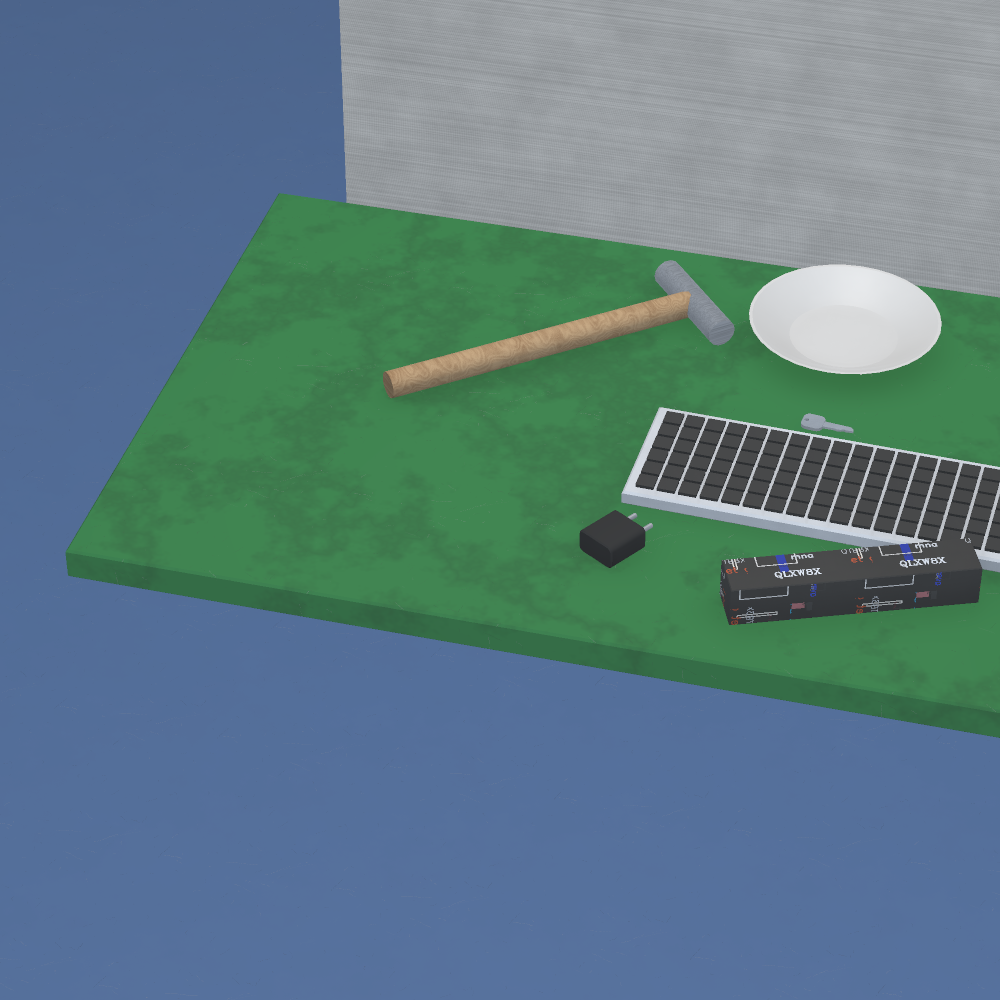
**Question:** Can you estimate how far the plate at (845,319) is from the hammer at (572,335)? Round it.
**Answer:** 0.3 meters.

**Question:** How far apart are the key at (820,423) and the box at (850,581) in real space, point to point?
[A] 0.6 meters
[B] 0.3 meters
[C] 0.1 meters
**Answer:** B

**Question:** distance camera the box at (850,581)
[A] 2.5 meters
[B] 4.5 meters
**Answer:** A

